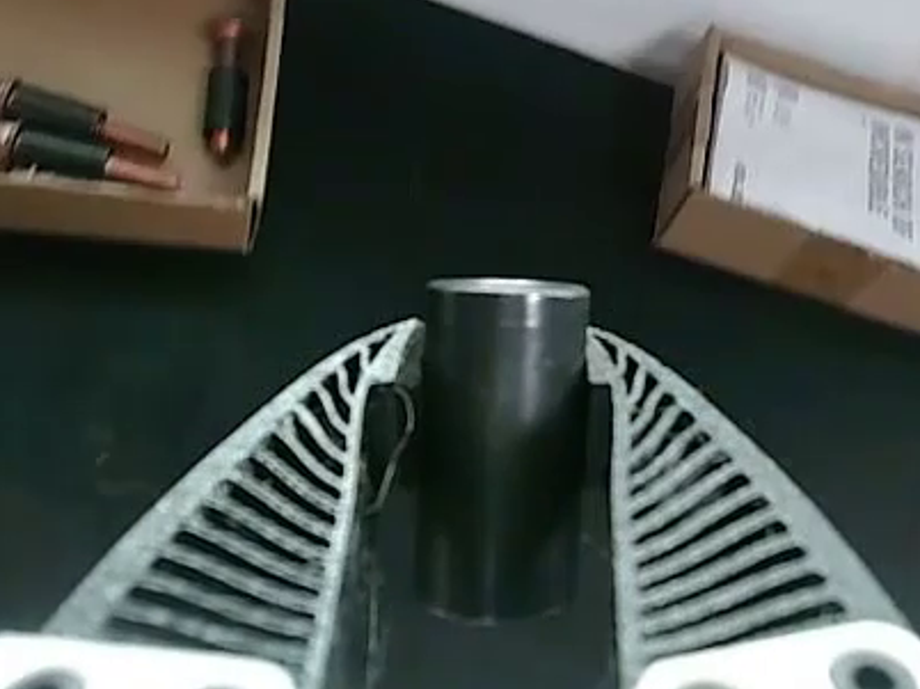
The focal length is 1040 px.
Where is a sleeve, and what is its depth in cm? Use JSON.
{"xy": [509, 454], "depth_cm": 11.9}
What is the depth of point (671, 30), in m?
0.571
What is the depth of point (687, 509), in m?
0.098
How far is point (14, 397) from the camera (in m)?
0.398
